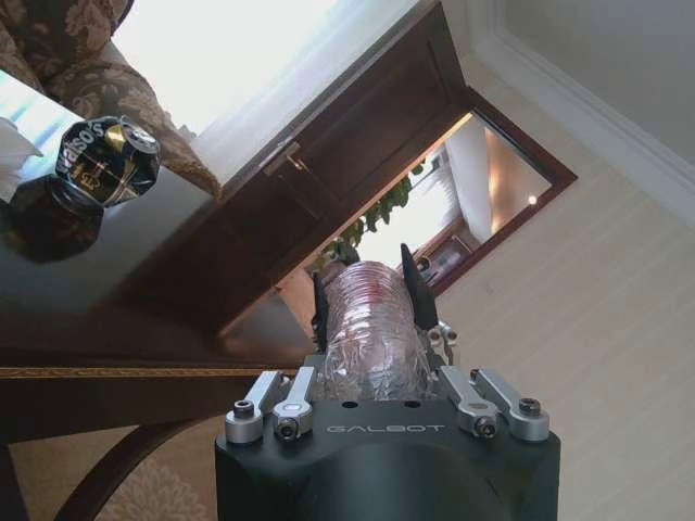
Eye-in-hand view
From where the picture was taken, the surface at x=199, y=121 is about 2.98 metres away.
The surface at x=590, y=118 is at a depth of 2.40 metres.
The depth at the surface at x=616, y=100 is 2.27 metres.
Weighing the surface at x=332, y=188 against the surface at x=658, y=482 for camera distance, the nearer is the surface at x=658, y=482.
Measured from the camera, the surface at x=666, y=371 is 1.99 metres away.
The direct distance between the surface at x=658, y=482 and the surface at x=199, y=121 works out to 3.32 metres.
From the lens, the surface at x=656, y=169 is about 2.21 metres away.
